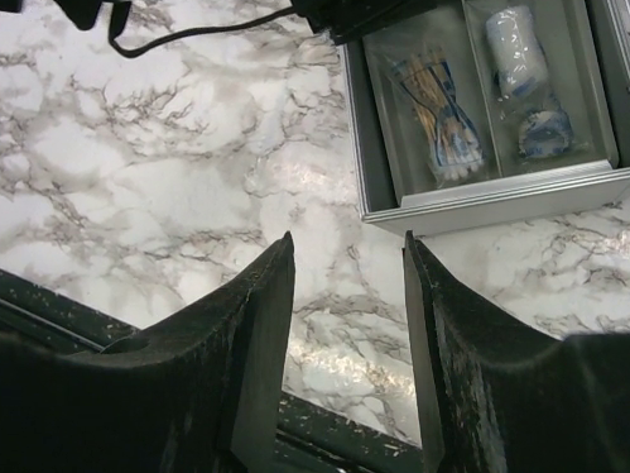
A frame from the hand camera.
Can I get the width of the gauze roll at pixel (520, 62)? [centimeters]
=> 3.0cm
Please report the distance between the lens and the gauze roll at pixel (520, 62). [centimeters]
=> 32.0cm
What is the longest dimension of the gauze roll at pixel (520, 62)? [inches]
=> 2.3in
